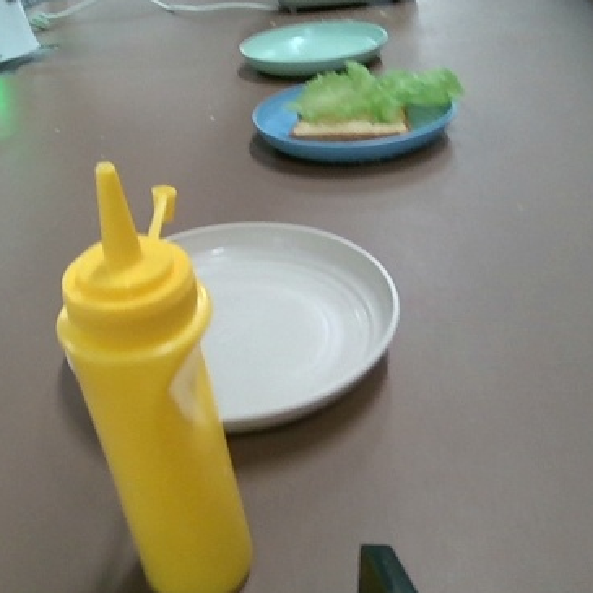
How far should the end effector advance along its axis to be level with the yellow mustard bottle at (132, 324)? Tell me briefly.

1.4 centimeters along the approach axis.

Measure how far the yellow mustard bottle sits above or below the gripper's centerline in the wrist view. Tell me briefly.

5.9 centimeters up in the tool frame.

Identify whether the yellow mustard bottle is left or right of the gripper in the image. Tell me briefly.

Confirmed: left.

